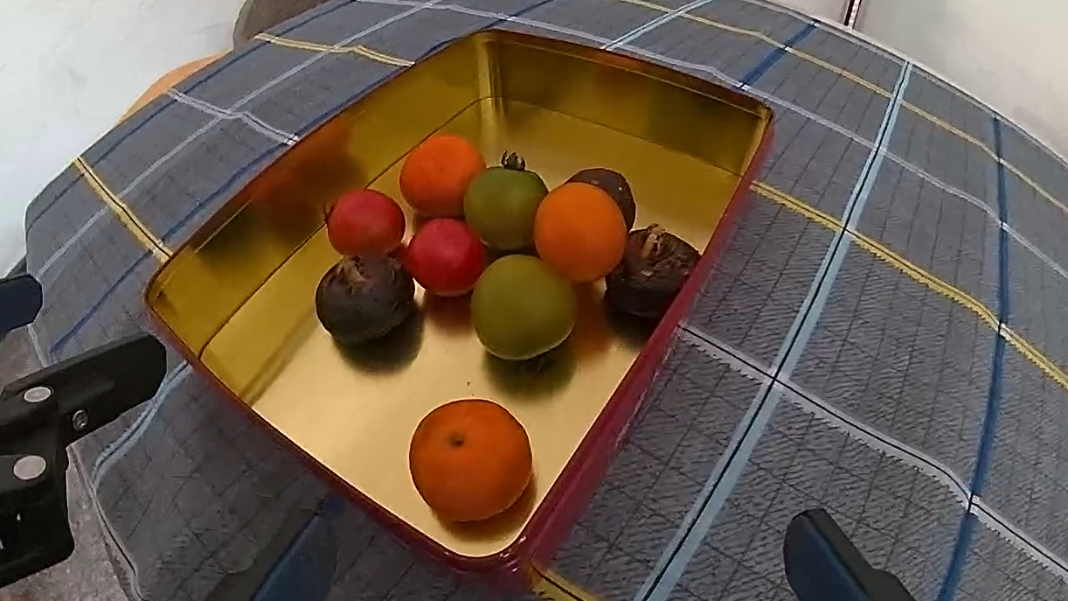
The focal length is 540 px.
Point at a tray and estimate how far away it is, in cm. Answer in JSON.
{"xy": [232, 296], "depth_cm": 20.7}
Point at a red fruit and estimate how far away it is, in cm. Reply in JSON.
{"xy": [445, 255], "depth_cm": 19.9}
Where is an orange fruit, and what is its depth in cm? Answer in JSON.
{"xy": [469, 453], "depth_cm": 15.0}
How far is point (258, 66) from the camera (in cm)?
36.9
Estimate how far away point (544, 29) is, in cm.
37.4
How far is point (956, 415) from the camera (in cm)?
18.6
